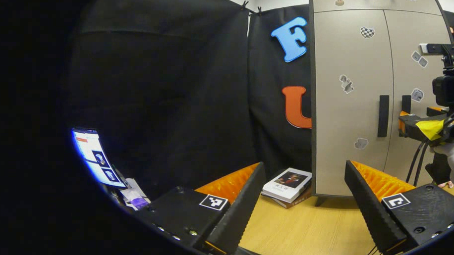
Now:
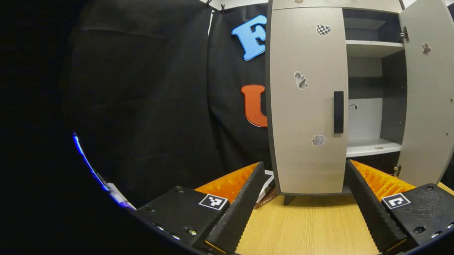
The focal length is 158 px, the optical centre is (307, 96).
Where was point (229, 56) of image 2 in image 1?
[270, 57]
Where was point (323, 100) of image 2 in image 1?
[369, 103]
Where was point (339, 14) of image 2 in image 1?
[381, 16]
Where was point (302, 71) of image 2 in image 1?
[347, 74]
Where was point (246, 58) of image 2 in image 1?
[287, 59]
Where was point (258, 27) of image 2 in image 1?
[297, 29]
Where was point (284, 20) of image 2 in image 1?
[326, 23]
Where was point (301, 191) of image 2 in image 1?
[336, 193]
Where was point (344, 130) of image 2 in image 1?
[388, 134]
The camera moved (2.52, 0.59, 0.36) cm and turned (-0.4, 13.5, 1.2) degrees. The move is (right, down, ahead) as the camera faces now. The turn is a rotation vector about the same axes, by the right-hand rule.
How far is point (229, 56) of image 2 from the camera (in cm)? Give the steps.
Same point in image 1: (270, 57)
Lens distortion: too large to triangulate
Depth by eye ≈ 96.0 cm
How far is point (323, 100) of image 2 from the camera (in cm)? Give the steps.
Same point in image 1: (369, 103)
Lens distortion: small
With the camera's turn undone = (369, 103) rotated by (0.4, -13.5, -1.2) degrees = (329, 101)
Shift in x = 329 − 323 = 6 px, too small to triangulate
Depth by eye ≈ 49.0 cm
